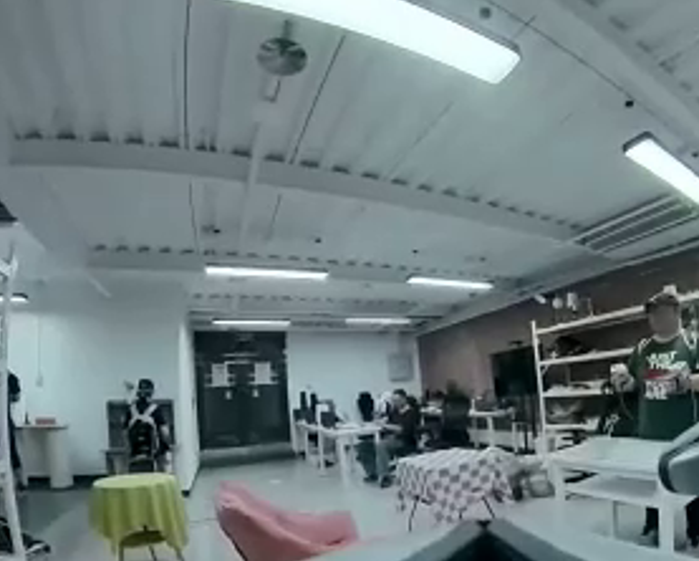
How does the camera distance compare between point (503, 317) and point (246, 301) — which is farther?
point (246, 301)

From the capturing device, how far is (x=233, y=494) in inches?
66.07

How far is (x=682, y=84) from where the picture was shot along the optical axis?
1661 millimetres

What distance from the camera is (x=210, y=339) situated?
20.291 feet

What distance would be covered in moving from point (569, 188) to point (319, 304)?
3769 mm

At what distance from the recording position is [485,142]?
2.601 meters

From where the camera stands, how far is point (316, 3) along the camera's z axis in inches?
50.53

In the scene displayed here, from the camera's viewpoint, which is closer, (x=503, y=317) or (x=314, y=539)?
(x=314, y=539)

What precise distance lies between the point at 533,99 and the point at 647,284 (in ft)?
9.737

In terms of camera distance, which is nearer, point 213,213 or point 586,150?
point 586,150

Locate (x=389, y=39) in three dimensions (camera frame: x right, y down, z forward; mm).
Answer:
(108, -942, 1412)

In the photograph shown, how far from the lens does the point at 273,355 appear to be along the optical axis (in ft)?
20.036

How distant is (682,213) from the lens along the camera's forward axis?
2.791m

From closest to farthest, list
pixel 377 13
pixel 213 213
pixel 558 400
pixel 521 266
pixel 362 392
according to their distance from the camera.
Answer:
1. pixel 377 13
2. pixel 213 213
3. pixel 558 400
4. pixel 521 266
5. pixel 362 392

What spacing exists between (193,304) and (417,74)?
5.098 meters

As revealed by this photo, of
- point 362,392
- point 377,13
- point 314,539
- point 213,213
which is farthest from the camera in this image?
point 362,392

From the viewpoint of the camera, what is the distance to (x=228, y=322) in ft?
19.413

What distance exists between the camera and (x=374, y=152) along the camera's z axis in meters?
2.818

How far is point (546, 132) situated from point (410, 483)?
2886 mm

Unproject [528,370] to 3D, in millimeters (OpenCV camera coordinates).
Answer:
(2414, 1219, 4723)

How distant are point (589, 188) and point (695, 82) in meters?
1.468

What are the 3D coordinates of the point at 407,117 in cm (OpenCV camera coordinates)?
(33.2, -106.3, 243.1)

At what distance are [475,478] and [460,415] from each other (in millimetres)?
2591
